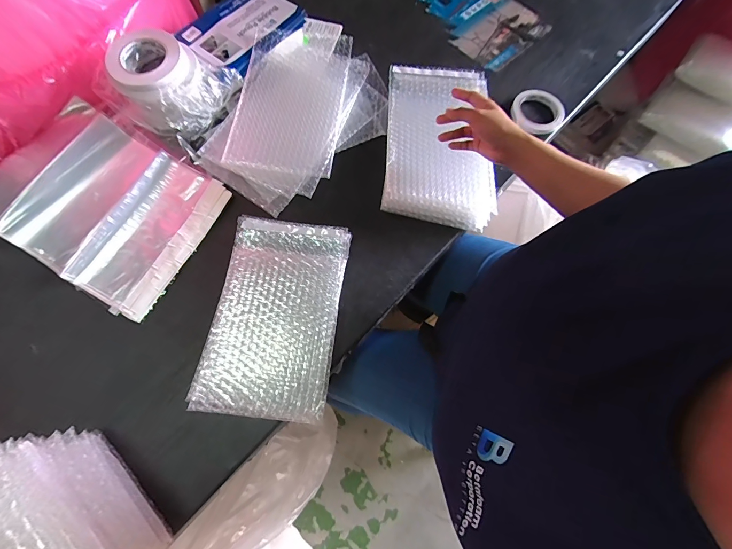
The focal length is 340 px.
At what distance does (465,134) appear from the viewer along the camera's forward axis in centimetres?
54.8

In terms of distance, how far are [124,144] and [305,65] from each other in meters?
0.373

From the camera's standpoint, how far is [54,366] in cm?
50.8

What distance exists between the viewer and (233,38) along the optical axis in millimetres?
652

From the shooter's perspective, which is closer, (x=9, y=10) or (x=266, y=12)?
(x=9, y=10)

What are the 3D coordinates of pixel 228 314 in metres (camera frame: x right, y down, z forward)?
(-0.213, 0.063, 0.523)

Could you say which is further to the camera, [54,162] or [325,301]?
[54,162]

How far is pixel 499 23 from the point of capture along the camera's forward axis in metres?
0.793

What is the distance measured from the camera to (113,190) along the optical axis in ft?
2.010

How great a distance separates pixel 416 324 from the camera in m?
1.135

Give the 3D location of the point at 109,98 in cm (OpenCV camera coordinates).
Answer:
(-44.4, -30.4, 58.2)

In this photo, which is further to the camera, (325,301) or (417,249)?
(417,249)

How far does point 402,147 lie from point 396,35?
0.399 metres

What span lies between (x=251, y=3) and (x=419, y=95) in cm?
38.8

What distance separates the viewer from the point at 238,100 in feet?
2.084

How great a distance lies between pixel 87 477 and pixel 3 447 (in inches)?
3.66

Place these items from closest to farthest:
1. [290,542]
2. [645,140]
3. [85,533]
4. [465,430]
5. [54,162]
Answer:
[465,430], [85,533], [54,162], [290,542], [645,140]

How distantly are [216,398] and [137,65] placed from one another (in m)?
0.589

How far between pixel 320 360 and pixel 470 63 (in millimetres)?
741

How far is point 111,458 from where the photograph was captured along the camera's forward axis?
1.514 feet

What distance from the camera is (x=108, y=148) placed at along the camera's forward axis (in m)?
0.622

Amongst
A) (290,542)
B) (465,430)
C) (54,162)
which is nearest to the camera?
(465,430)

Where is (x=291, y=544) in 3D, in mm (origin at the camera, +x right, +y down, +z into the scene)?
(-224, 818, 1019)
